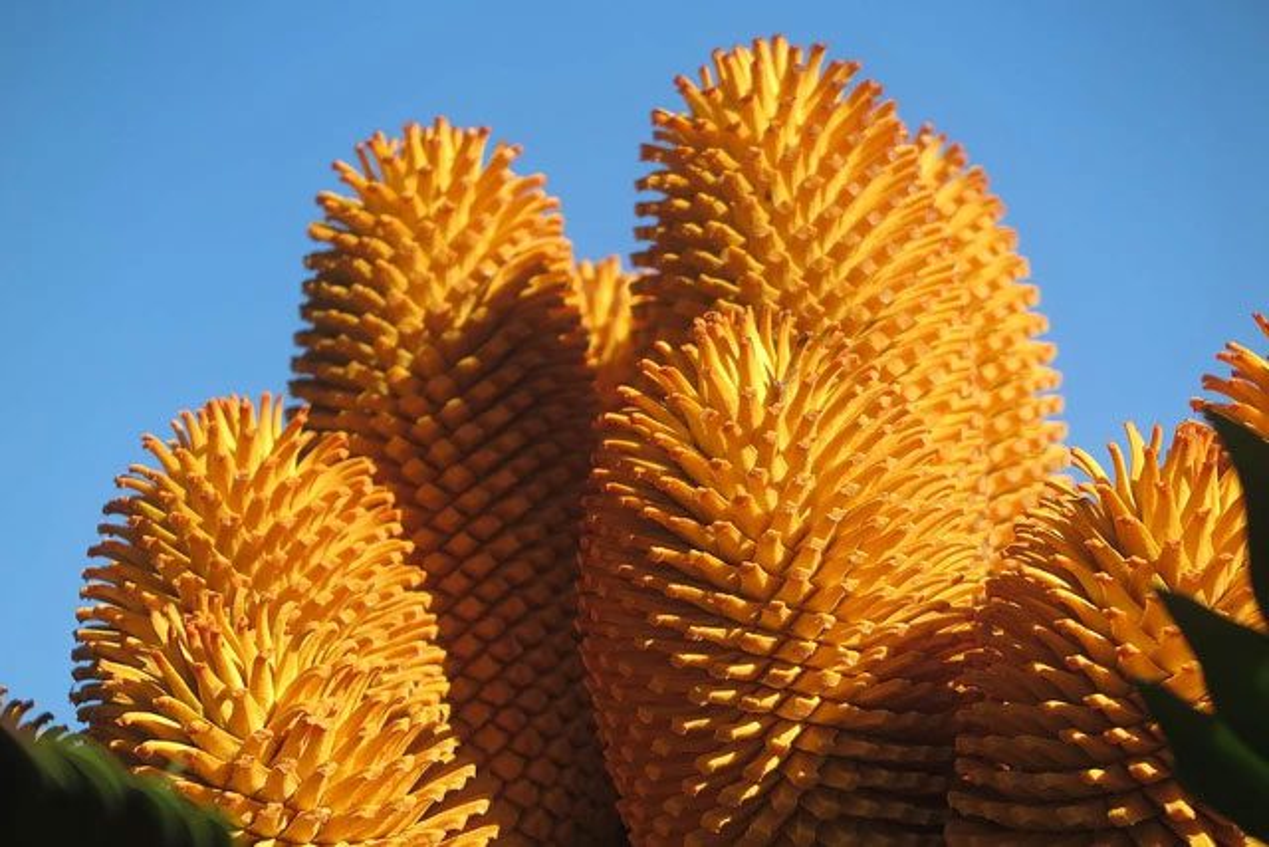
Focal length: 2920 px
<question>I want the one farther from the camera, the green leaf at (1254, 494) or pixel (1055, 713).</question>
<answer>pixel (1055, 713)</answer>
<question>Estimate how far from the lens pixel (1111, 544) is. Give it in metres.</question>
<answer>2.10</answer>
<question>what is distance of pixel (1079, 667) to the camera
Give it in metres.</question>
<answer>2.06</answer>
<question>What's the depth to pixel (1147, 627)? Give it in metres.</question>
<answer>2.06</answer>
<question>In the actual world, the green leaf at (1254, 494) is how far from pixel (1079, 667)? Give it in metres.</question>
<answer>0.66</answer>
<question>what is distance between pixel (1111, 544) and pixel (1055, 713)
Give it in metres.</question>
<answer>0.13</answer>
